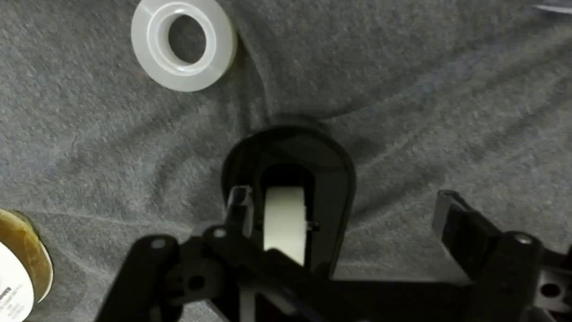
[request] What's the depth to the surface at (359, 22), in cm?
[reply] 18.9 cm or so.
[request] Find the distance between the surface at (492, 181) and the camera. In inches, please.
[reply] Close to 8.6 in.
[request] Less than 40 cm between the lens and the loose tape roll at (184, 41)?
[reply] yes
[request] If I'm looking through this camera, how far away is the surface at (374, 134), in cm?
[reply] It's about 21.1 cm away.
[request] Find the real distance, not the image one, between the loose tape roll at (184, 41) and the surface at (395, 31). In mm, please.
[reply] About 117 mm apart.
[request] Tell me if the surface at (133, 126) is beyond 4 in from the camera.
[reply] yes
